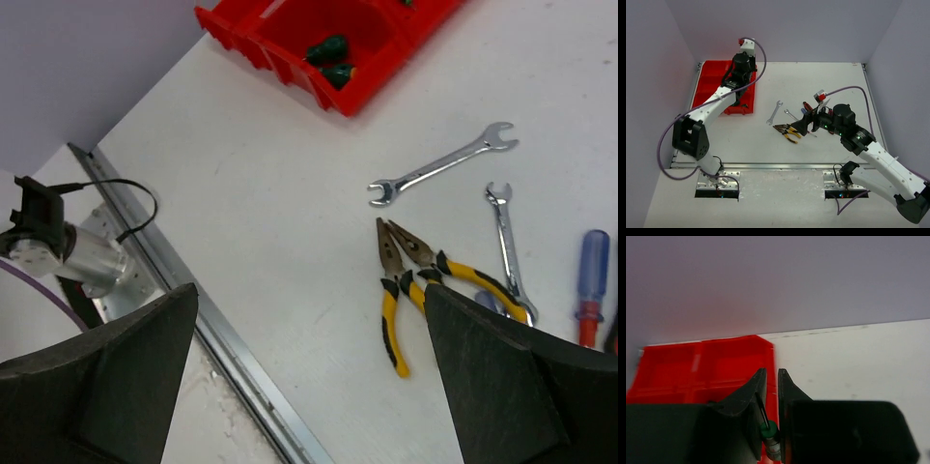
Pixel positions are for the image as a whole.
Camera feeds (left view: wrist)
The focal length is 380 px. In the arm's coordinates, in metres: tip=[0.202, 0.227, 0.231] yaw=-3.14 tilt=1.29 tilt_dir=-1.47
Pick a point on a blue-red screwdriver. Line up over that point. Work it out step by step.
Blue-red screwdriver: pixel (586, 279)
Going straight down, the gripper lands at: (398, 360)
Gap right in the picture ≈ 0.166 m
Gap up in the picture ≈ 0.057 m
Picture right, in the arm's axes = (cos(yaw), sin(yaw)) = (cos(-3.14), sin(-3.14)) = (-1.000, -0.002)
Picture up, in the arm's axes = (-sin(yaw), cos(yaw)) = (0.002, -1.000)
Move = gap right × picture right + gap up × picture up = 0.166 × (-1.000, -0.002) + 0.057 × (0.002, -1.000) = (-0.166, -0.057) m
Target = tip + move = (0.202, 0.227) + (-0.166, -0.057) = (0.036, 0.170) m
Length of the move = √((-0.166)² + (-0.057)²) = 0.176 m
Lined up before the move (within 0.02 m)? 0.176 ≥ 0.02, so no
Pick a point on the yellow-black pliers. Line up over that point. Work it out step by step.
Yellow-black pliers: pixel (407, 289)
Going straight down, the gripper lands at: (398, 360)
Gap right in the picture ≈ 0.015 m
Gap up in the picture ≈ 0.065 m
Picture right, in the arm's axes = (cos(yaw), sin(yaw)) = (cos(-3.14), sin(-3.14)) = (-1.000, -0.002)
Picture up, in the arm's axes = (-sin(yaw), cos(yaw)) = (0.002, -1.000)
Move = gap right × picture right + gap up × picture up = 0.015 × (-1.000, -0.002) + 0.065 × (0.002, -1.000) = (-0.015, -0.065) m
Target = tip + move = (0.202, 0.227) + (-0.015, -0.065) = (0.187, 0.162) m
Length of the move = √((-0.015)² + (-0.065)²) = 0.067 m
Lined up before the move (within 0.02 m)? 0.067 ≥ 0.02, so no
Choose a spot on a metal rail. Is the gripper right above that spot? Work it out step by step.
Metal rail: pixel (224, 344)
Going straight down, the gripper lands at: (398, 360)
Gap right in the picture ≈ -0.197 m
Gap up in the picture ≈ 0.028 m
Picture right, in the arm's axes = (cos(yaw), sin(yaw)) = (cos(-3.14), sin(-3.14)) = (-1.000, -0.002)
Picture up, in the arm's axes = (-sin(yaw), cos(yaw)) = (0.002, -1.000)
Move = gap right × picture right + gap up × picture up = -0.197 × (-1.000, -0.002) + 0.028 × (0.002, -1.000) = (0.197, -0.028) m
Target = tip + move = (0.202, 0.227) + (0.197, -0.028) = (0.399, 0.199) m
Length of the move = √(0.197² + (-0.028)²) = 0.199 m
Lined up (within 0.02 m)? 0.199 ≥ 0.02, so no
